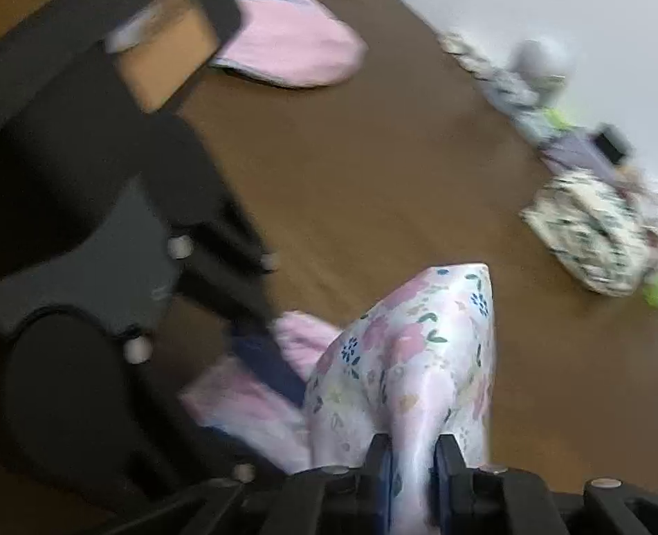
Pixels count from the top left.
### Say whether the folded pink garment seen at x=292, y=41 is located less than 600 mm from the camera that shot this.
Yes

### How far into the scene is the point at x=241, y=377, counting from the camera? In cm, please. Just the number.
21.8

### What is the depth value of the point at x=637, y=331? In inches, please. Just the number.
20.0

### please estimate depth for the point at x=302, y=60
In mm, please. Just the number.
437

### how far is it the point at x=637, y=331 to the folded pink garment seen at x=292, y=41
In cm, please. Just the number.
47.9

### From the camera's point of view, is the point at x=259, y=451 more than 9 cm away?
Yes

